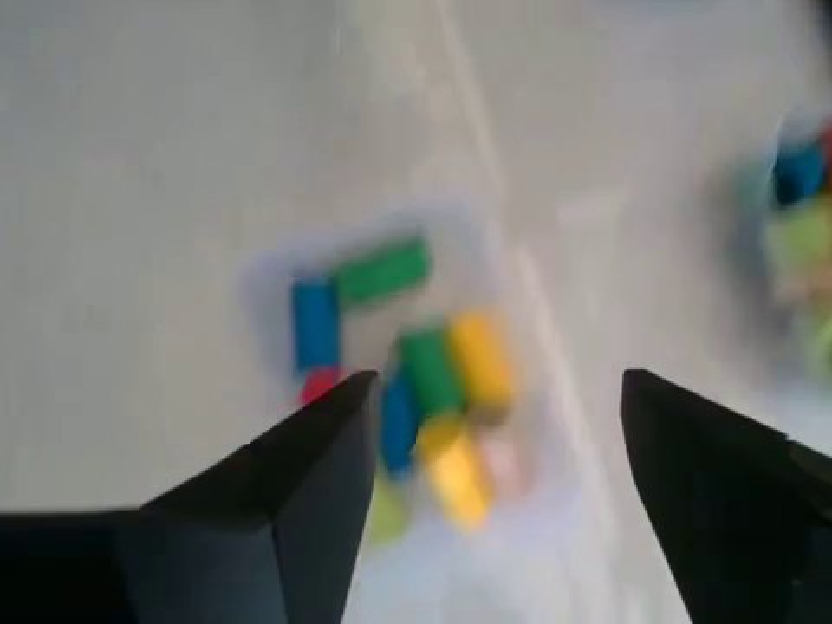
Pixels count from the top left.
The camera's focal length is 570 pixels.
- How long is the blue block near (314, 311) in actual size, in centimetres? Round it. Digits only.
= 5
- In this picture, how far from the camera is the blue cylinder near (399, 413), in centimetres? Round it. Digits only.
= 34
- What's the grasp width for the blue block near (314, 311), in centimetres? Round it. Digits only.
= 3
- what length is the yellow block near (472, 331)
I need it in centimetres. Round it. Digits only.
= 6
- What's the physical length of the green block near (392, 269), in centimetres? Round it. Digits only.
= 6
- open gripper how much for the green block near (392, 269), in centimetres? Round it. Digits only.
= 3
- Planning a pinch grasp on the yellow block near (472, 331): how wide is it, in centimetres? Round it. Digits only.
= 3
